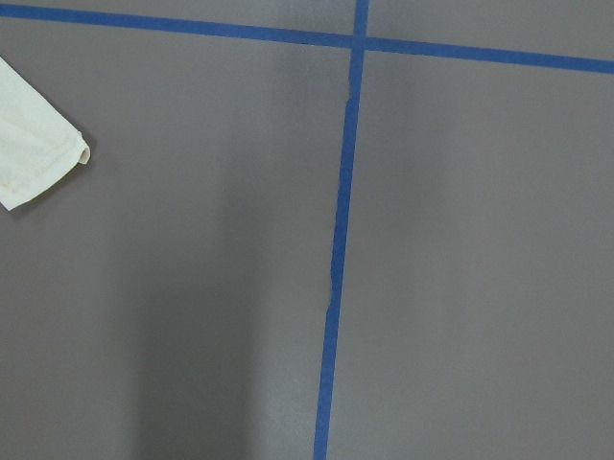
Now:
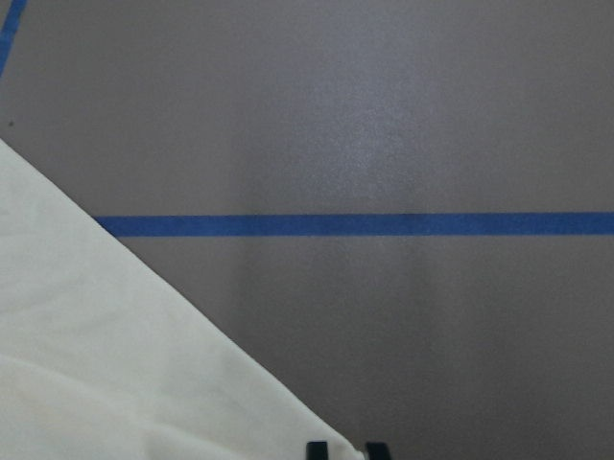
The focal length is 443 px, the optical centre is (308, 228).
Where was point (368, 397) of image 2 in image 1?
[89, 108]
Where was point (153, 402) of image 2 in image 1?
out of view
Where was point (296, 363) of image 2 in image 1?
[55, 90]
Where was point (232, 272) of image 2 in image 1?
[23, 39]
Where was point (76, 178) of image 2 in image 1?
out of view
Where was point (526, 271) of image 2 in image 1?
[179, 53]
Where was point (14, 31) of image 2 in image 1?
out of view
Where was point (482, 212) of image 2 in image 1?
[164, 17]
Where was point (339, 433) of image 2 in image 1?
[73, 123]
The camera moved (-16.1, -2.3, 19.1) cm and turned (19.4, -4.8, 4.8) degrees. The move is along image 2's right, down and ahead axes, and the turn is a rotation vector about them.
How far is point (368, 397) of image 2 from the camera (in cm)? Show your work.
Match in image 1: (89, 108)
Lens distortion: small
With the camera's turn undone = (89, 108) rotated by (-19.4, 4.8, -4.8) degrees = (136, 278)
Disparity in x = 136 - 368 = -232 px
Pixels from centre = 136 - 308 = -172 px
Depth = (focal length * move right - pixels from centre * move ahead) / disparity = (443 * (-16.1) - (-172) * 19.1) / (-232) = (-7132.3 - (-3285.2)) / (-232) = -3847.1 / (-232) = 16.6 cm
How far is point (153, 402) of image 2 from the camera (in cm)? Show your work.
Match in image 1: out of view, so can't triangulate
Estimated depth ≈ 17.1 cm
